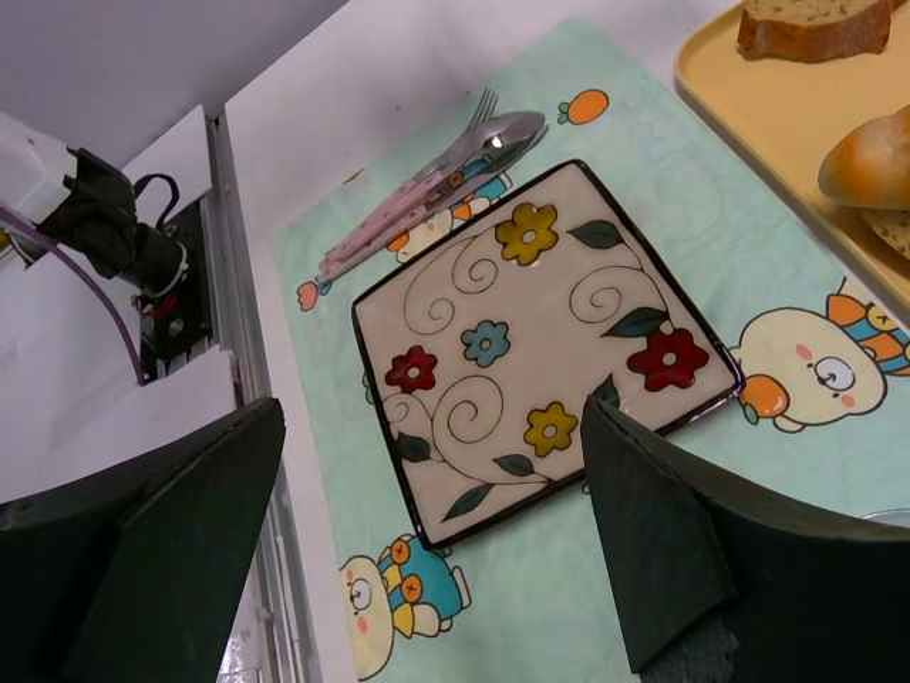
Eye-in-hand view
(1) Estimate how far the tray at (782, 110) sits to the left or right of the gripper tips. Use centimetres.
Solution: right 21.7 centimeters
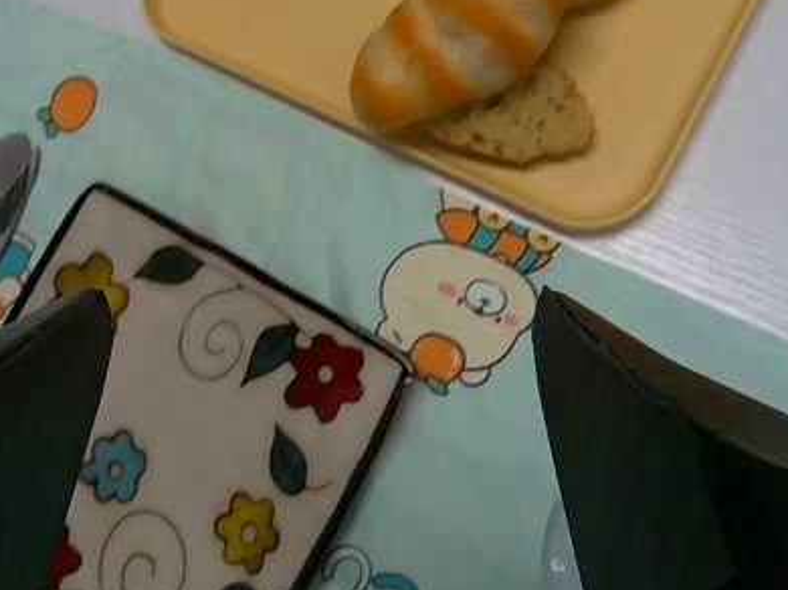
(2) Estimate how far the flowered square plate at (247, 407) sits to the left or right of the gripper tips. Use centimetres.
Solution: left 4.6 centimeters
